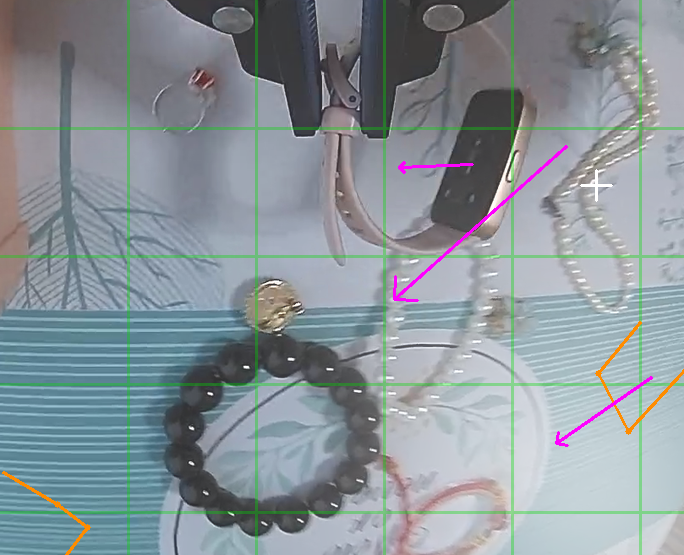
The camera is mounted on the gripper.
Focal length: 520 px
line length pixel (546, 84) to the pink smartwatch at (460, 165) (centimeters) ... 8.8
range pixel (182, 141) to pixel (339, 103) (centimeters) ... 6.0
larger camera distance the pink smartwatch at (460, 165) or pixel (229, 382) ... pixel (229, 382)
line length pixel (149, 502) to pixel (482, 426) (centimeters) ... 15.5
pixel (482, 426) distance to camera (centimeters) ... 23.7
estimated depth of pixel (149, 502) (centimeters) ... 18.6
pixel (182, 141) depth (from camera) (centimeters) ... 15.2
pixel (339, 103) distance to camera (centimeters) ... 11.8
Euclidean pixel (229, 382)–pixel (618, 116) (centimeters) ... 20.7
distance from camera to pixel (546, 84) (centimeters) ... 19.4
